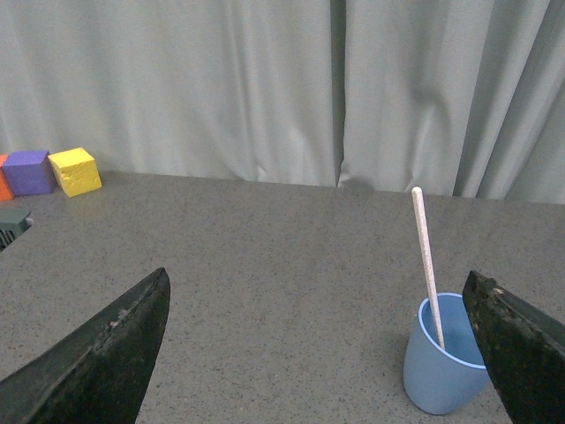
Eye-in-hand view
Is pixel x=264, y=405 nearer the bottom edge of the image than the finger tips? yes
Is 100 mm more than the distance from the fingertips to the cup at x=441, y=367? no
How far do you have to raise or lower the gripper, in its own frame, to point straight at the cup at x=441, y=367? 182 mm down
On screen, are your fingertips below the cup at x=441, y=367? no
